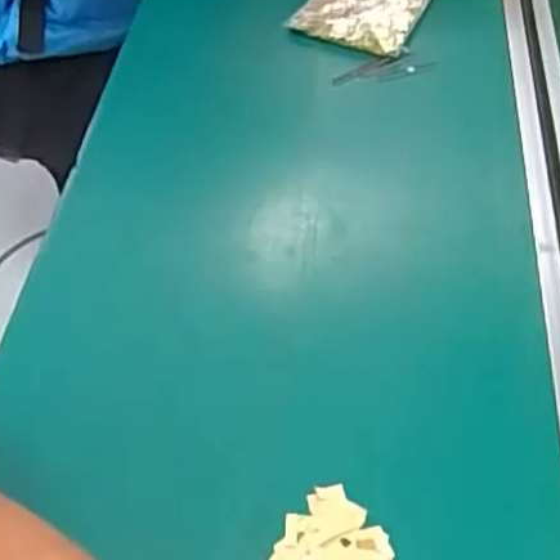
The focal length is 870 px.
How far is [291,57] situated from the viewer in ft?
2.277

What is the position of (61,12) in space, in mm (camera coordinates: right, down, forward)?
(-225, -276, 908)

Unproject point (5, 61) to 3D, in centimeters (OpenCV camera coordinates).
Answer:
(-28.4, -22.8, 92.0)

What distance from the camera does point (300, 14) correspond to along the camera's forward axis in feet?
2.272

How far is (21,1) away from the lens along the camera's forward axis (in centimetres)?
90.7

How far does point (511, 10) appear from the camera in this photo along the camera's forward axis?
0.703m

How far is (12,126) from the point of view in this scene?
994 mm

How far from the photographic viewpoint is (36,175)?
1.616 metres

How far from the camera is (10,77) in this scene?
929 mm

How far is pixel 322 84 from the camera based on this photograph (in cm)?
67.4

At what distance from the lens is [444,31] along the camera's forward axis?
0.699 meters

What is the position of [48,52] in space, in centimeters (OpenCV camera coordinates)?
(-24.1, -23.8, 92.0)

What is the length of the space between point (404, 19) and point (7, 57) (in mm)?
444
